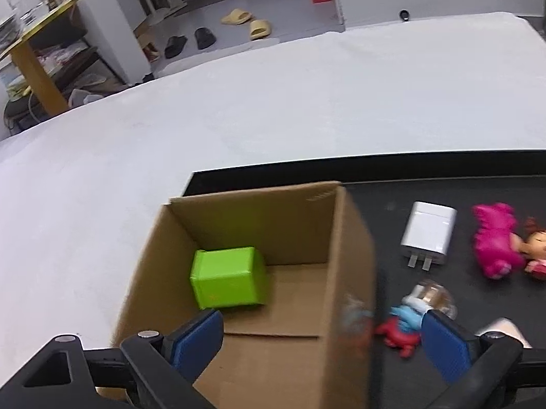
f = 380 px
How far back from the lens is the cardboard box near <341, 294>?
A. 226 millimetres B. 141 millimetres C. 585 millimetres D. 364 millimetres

A. 226 millimetres

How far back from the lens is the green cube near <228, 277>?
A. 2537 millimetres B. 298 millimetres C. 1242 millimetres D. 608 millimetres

B. 298 millimetres

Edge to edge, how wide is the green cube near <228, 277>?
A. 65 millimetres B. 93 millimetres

A. 65 millimetres

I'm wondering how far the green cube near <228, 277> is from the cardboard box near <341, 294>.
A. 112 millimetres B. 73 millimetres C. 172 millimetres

A. 112 millimetres

